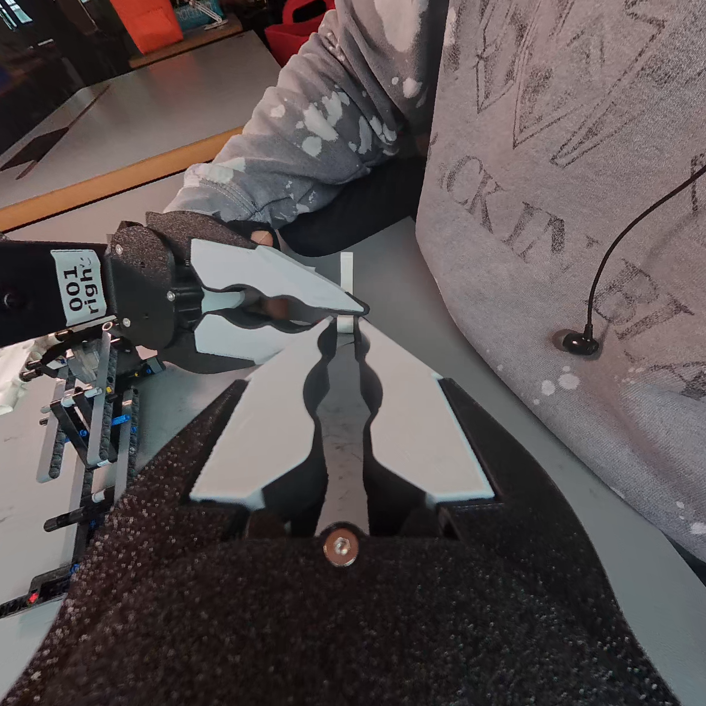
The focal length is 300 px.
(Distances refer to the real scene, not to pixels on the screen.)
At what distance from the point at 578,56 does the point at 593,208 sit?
0.201ft

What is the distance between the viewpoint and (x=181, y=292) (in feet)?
0.58

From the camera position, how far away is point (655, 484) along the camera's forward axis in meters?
0.15

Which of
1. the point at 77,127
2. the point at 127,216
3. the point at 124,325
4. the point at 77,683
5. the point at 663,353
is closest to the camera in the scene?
the point at 77,683

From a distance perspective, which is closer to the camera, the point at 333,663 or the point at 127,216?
the point at 333,663

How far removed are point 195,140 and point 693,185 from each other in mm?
666

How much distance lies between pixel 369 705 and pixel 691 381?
16.1cm

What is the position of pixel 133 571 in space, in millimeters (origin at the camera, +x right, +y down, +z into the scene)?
(-38, 37, 52)

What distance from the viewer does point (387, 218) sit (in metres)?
0.33

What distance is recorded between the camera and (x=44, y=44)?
284.2 centimetres

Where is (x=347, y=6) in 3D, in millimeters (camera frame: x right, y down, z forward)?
(-5, -270, 235)

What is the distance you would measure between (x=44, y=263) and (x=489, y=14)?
264mm

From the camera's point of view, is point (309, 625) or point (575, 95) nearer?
point (309, 625)

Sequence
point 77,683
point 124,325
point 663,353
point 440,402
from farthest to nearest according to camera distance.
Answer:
point 124,325
point 663,353
point 440,402
point 77,683

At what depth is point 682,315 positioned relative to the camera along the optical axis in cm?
11.9

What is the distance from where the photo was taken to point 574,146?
13.7cm

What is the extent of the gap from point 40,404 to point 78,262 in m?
0.21

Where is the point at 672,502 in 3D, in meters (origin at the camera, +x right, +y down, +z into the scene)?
(0.149, 0.069, 0.142)

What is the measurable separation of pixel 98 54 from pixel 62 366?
460.8 centimetres

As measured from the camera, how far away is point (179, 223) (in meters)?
0.16

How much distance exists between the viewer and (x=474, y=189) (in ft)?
0.65

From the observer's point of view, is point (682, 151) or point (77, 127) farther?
point (77, 127)

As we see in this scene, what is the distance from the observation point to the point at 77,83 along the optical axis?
9.747 feet
